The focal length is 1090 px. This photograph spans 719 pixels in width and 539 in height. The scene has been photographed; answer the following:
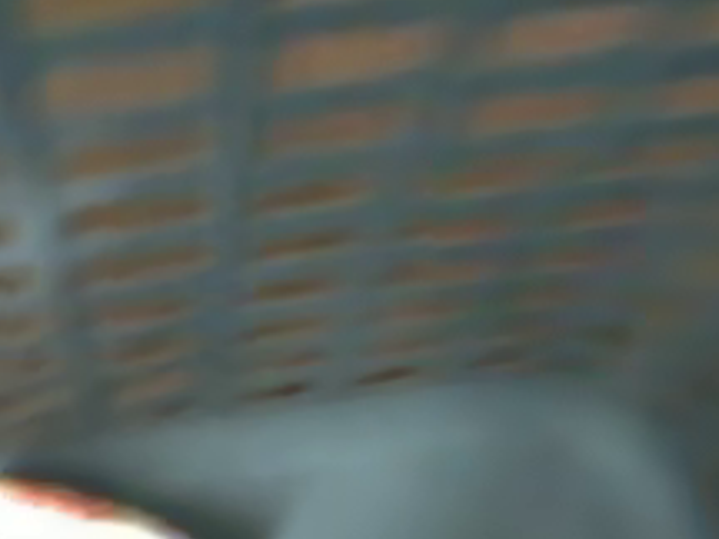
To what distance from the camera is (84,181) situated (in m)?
0.189

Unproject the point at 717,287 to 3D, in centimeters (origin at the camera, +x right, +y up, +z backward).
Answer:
(9.1, -0.5, -29.2)

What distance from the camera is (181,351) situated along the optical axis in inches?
10.81

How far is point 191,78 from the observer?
16.8 cm

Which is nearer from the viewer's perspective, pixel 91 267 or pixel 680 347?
pixel 91 267

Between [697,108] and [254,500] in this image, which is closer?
[697,108]

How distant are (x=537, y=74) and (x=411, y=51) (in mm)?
27

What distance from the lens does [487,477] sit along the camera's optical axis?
0.342 metres

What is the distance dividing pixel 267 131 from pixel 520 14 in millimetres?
45

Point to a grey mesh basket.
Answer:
(154, 141)

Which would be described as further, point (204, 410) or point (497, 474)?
point (497, 474)

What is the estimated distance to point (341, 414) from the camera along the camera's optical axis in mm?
338

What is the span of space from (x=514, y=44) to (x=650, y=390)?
18.7cm

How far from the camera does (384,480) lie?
33.7 cm

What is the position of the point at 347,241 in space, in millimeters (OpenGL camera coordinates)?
(-3, 6, -236)

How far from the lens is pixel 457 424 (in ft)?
1.140

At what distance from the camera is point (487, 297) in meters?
0.285

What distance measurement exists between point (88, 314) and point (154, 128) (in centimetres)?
7.6
